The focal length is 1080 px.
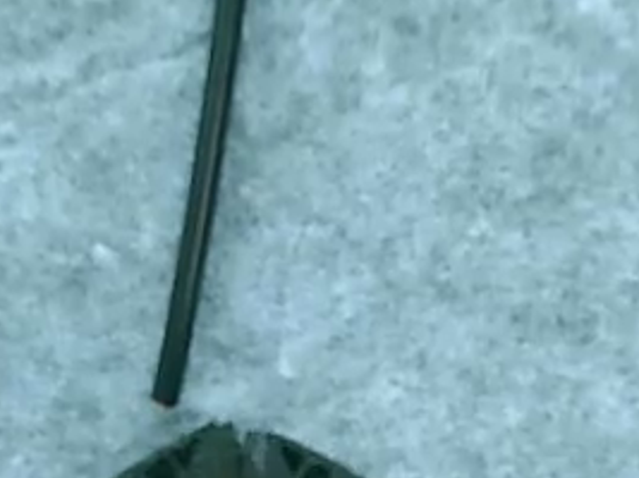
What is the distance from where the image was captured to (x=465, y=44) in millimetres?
120

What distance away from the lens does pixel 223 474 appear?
11.3 centimetres

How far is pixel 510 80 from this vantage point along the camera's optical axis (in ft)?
0.39

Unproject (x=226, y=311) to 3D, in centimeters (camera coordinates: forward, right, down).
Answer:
(12.5, -1.1, 0.8)

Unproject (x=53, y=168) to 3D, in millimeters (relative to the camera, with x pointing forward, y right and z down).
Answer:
(126, -31, -8)

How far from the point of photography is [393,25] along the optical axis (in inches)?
4.76

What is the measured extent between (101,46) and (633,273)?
6.6 cm

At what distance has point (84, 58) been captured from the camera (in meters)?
0.12

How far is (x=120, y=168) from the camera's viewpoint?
125 mm

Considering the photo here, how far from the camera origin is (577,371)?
0.12 metres

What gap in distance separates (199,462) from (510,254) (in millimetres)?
41

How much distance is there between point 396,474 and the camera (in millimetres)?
124

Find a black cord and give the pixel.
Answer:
[214,75]

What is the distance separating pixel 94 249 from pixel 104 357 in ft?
0.04

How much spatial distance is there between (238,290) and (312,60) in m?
0.03
